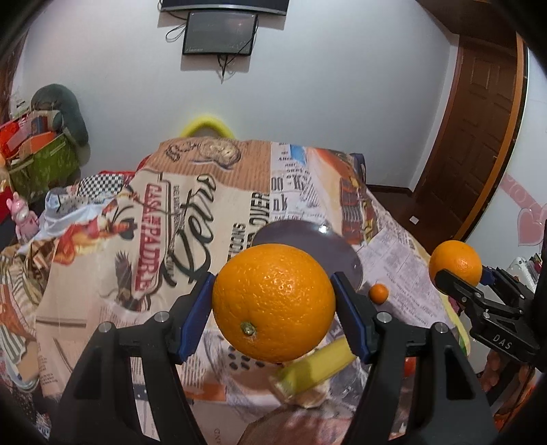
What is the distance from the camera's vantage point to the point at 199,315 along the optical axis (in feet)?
0.269

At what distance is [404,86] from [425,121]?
50.5 centimetres

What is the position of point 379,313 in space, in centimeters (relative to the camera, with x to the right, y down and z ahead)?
(4.2, 3.7, 7.1)

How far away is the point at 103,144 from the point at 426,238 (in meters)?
2.663

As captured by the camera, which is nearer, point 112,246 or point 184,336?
point 184,336

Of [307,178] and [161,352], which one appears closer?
[161,352]

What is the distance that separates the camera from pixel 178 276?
0.922 ft

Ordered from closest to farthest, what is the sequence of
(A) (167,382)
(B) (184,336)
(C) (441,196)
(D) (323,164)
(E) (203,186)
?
1. (A) (167,382)
2. (B) (184,336)
3. (E) (203,186)
4. (D) (323,164)
5. (C) (441,196)

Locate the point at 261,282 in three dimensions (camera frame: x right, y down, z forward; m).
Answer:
(-0.006, 0.026, 0.088)

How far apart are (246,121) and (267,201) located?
991mm

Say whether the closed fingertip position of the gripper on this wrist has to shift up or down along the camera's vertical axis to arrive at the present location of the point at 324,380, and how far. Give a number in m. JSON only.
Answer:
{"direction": "down", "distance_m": 0.127}

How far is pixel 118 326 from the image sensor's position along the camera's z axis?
0.645 ft

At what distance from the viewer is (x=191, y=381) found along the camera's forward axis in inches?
6.63

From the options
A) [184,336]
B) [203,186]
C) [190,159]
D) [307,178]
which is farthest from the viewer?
[307,178]

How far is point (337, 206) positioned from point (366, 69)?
135.3 cm

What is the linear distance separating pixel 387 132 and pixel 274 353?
1.941 m

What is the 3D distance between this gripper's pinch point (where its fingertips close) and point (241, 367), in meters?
0.157

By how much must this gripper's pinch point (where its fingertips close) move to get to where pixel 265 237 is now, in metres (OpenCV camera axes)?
(-0.015, -0.005, 0.234)

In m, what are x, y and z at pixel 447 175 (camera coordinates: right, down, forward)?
(1.701, -0.445, 1.506)

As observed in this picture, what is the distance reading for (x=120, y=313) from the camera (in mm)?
213

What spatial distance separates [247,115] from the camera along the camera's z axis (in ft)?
4.027

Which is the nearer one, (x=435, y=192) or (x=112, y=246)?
(x=112, y=246)

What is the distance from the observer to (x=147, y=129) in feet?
3.563

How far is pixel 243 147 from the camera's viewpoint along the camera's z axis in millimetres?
626

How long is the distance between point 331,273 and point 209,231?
230 millimetres

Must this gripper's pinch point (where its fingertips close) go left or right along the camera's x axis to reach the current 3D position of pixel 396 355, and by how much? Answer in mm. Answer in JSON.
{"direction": "right", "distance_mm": 40}

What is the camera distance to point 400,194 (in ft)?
6.750
